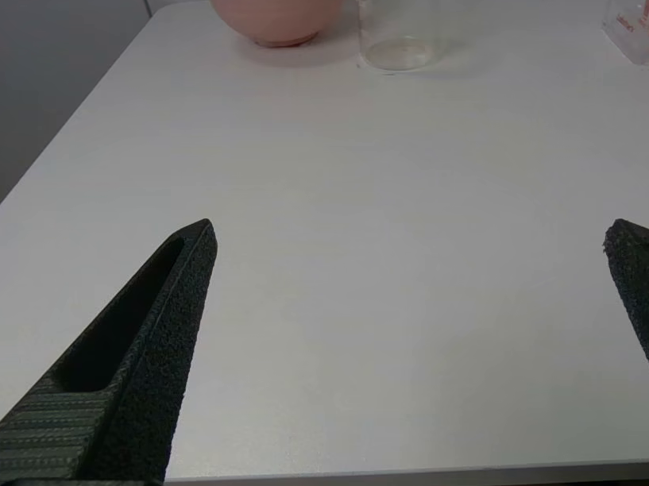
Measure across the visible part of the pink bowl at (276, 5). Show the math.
Actual size ≈ 12.0 cm
Edges: (214, 7), (341, 7)
Size in pixels = 341 - 214 = 127 px
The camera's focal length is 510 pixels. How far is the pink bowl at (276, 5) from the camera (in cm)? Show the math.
Depth = focal length · actual size / size in pixels = 510 · 12.0 / 127 = 48.2 cm
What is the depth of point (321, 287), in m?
0.286
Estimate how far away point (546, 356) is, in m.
0.244
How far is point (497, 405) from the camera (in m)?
0.229
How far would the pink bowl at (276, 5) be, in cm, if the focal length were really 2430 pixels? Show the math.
Depth = focal length · actual size / size in pixels = 2430 · 12.0 / 127 = 229.6 cm
